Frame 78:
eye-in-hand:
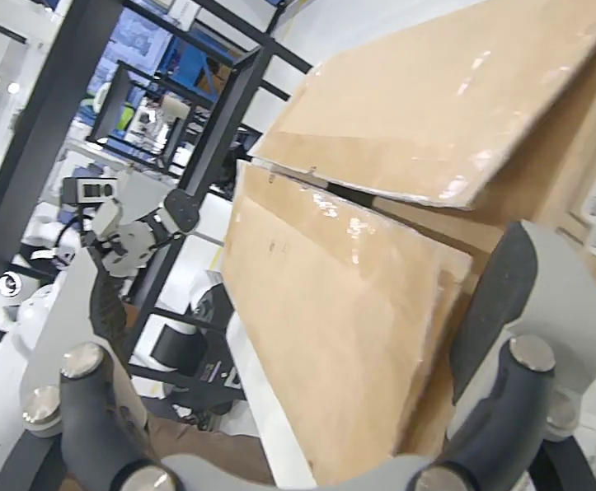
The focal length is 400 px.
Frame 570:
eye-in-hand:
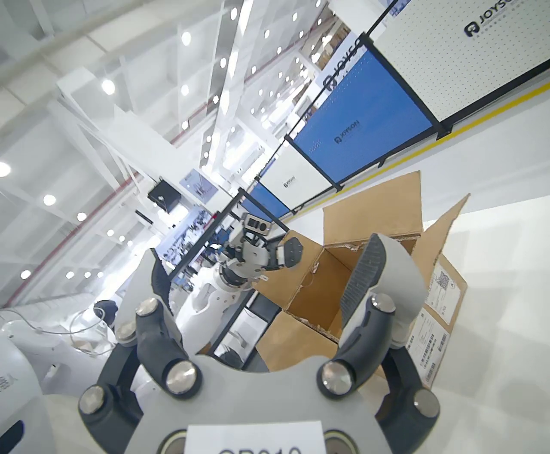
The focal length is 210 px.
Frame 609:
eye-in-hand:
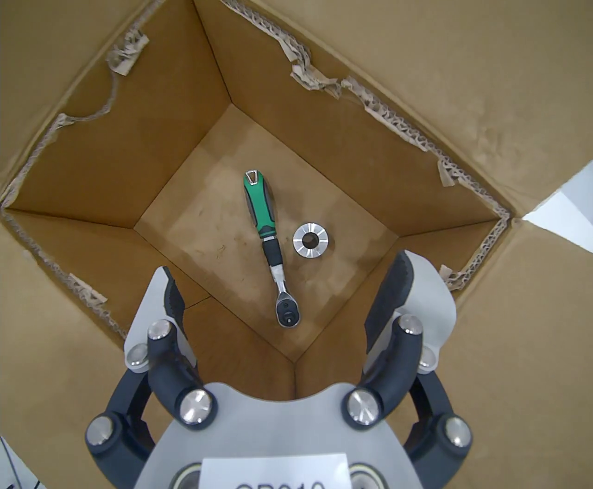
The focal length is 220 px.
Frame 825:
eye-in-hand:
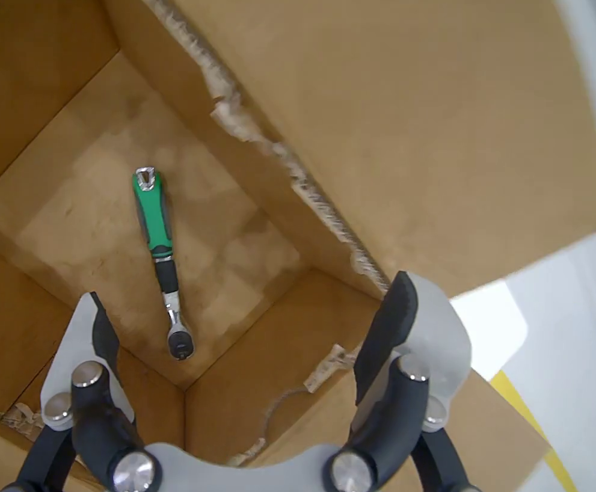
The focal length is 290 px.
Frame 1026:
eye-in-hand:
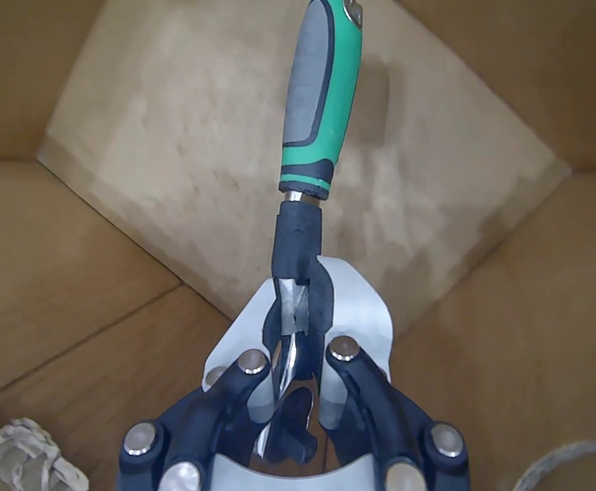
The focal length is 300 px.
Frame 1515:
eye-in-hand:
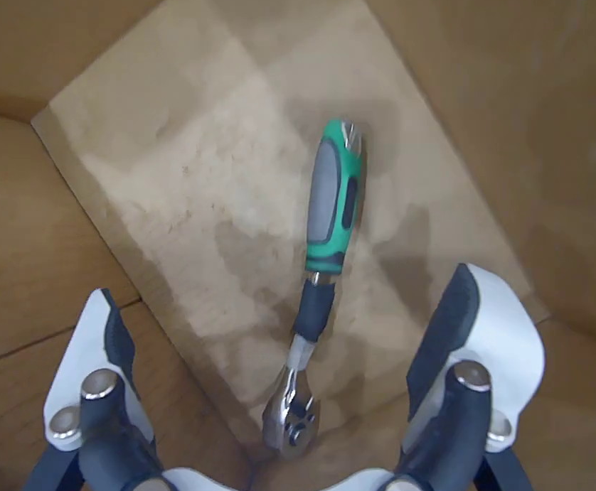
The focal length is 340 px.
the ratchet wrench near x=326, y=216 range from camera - 0.19 m
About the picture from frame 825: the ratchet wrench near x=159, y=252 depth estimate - 0.27 m
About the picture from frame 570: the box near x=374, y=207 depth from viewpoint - 0.47 m
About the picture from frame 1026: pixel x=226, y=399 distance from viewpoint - 0.07 m
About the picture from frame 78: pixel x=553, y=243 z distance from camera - 0.09 m
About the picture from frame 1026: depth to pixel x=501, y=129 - 0.17 m
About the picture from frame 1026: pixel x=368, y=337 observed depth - 0.09 m
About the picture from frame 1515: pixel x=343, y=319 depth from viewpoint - 0.22 m
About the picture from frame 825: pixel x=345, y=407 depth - 0.21 m
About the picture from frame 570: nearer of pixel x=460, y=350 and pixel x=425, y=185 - pixel x=460, y=350
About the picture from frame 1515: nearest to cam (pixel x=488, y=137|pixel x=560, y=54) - pixel x=560, y=54
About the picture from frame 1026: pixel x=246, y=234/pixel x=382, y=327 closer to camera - pixel x=382, y=327
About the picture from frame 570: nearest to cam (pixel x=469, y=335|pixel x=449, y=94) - pixel x=469, y=335
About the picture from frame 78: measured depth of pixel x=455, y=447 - 0.07 m
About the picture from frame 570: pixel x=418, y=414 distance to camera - 0.06 m
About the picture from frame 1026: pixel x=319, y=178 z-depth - 0.12 m
